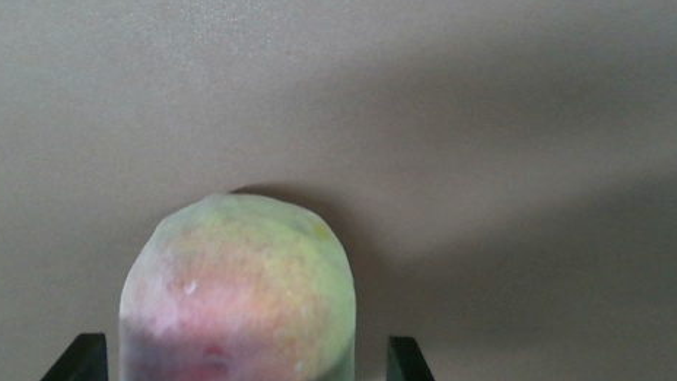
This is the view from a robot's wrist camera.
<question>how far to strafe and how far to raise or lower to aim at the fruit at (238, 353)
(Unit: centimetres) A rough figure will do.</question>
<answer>left 0 centimeters; up 1 centimeter</answer>
